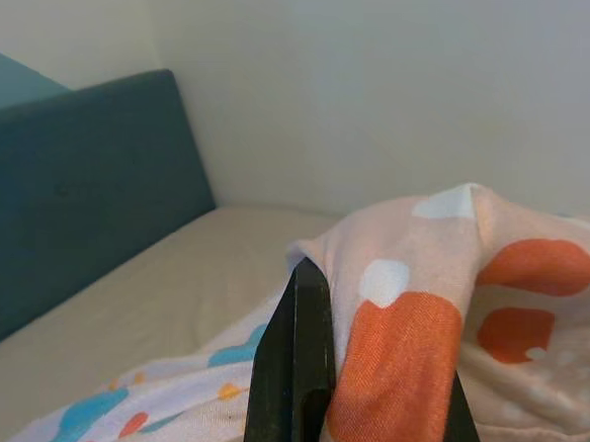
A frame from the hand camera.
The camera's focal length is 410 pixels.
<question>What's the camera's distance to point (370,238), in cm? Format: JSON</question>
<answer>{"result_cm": 8.7}</answer>
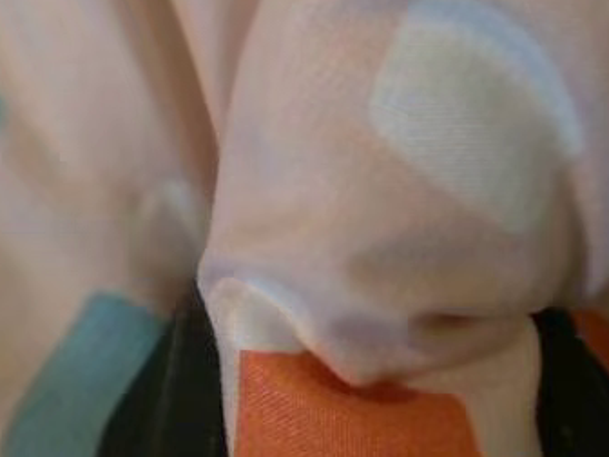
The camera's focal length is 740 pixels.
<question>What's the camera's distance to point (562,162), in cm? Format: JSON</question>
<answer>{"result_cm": 6.3}</answer>
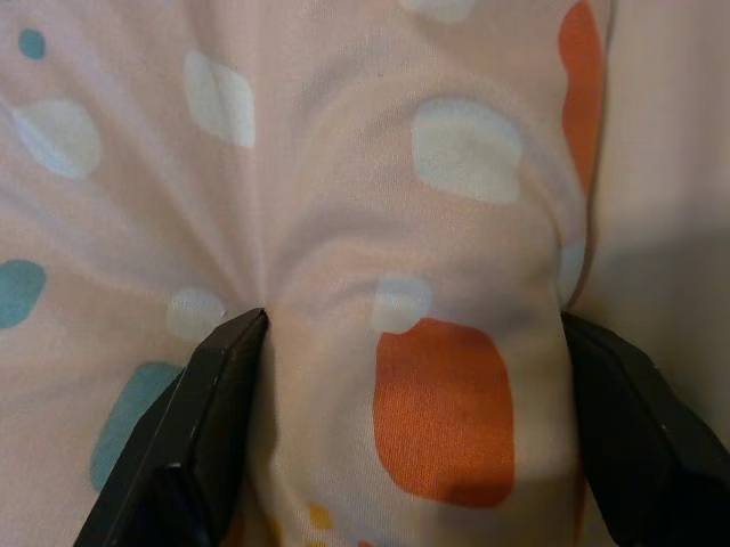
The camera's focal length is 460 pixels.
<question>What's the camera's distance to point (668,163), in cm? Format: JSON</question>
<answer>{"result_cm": 9.3}</answer>
